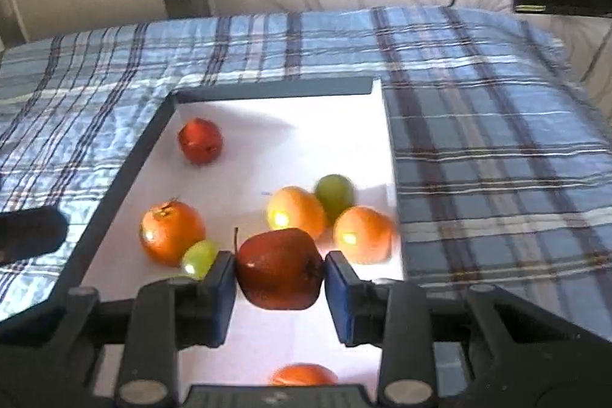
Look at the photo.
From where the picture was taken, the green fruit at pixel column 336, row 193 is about 10.4 in away.
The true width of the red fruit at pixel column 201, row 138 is 1.2 in.
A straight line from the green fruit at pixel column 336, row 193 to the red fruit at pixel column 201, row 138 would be 4.6 in long.
